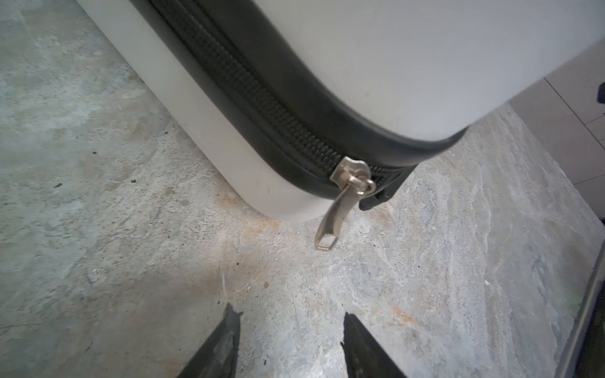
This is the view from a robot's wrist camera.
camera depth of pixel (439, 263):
21.9 cm
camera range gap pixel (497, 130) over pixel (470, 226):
12.3 cm
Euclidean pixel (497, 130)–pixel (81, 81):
57.4 cm
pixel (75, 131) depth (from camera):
14.6 cm
